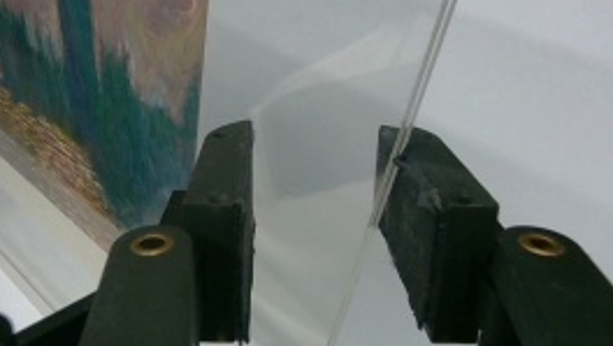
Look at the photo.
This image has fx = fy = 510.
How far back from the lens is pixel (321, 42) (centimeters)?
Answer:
7.9cm
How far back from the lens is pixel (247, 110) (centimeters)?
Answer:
9.1cm
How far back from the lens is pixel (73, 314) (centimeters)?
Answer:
6.3cm
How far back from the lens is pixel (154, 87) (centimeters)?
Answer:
10.5cm
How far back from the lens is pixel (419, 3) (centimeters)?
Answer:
7.0cm
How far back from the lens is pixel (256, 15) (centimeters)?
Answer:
8.3cm
